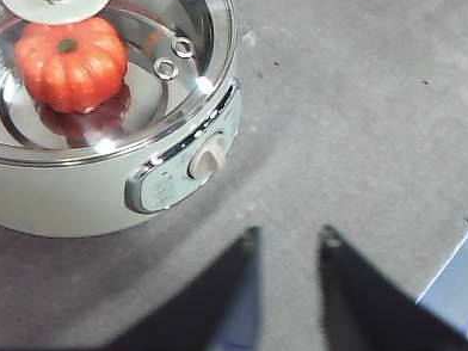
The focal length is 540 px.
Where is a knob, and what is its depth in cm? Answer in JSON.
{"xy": [208, 158], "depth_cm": 40.1}
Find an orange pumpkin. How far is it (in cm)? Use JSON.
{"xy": [71, 65], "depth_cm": 38.6}
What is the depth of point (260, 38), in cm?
58.5
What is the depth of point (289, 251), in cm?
46.6
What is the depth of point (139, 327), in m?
0.085
